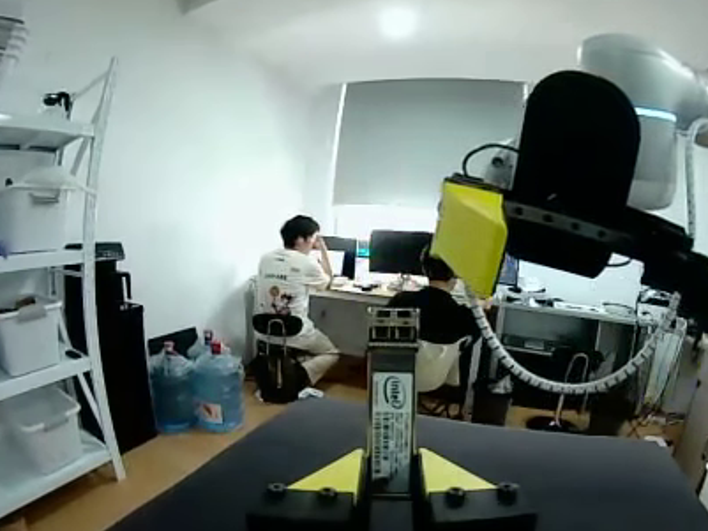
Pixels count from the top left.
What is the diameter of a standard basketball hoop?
18 inches (about 46 cm)

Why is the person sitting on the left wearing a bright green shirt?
The shirt is white, not green.

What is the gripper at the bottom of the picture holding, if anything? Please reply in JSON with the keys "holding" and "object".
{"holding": true, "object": "slim metal module with a white Intel label"}

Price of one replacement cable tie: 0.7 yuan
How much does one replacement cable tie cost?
0.7 yuan

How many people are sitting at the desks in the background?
There are two people sitting at the desks.

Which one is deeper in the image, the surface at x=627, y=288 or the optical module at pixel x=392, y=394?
The surface at x=627, y=288

